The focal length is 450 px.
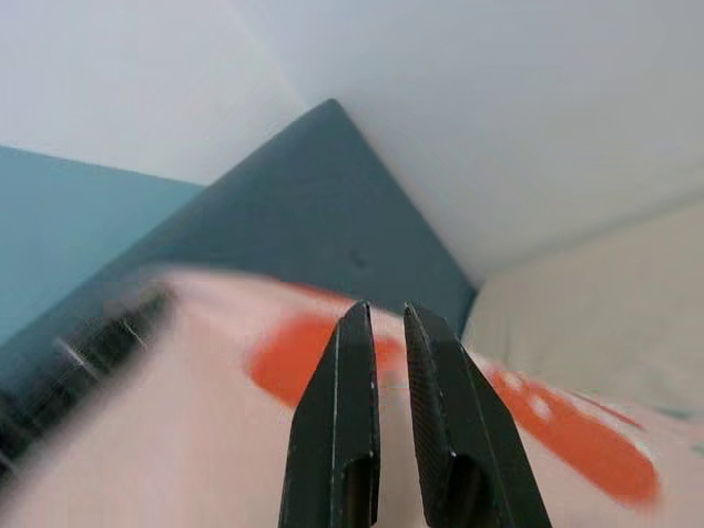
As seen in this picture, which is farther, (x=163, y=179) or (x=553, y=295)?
(x=553, y=295)

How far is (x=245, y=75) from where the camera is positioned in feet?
2.501

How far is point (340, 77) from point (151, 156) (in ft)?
1.236

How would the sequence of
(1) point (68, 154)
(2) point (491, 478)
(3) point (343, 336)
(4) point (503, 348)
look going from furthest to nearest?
(4) point (503, 348)
(1) point (68, 154)
(3) point (343, 336)
(2) point (491, 478)

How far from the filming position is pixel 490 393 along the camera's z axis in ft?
0.264

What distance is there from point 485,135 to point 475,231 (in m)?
0.191

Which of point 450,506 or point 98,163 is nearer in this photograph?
point 450,506

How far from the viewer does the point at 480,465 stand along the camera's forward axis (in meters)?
0.066

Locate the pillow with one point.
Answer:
(220,419)

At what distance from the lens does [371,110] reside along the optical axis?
2.686ft

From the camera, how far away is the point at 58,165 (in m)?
0.504

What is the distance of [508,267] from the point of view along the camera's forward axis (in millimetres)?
893

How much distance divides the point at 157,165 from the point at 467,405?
613 mm

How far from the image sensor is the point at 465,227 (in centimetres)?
88.2

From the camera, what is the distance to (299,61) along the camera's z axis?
81.3 cm

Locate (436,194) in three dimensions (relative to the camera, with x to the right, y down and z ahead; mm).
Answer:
(163, -135, 866)

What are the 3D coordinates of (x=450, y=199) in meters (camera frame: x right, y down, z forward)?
(0.189, -0.125, 0.859)

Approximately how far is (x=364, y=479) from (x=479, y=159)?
2.606 ft
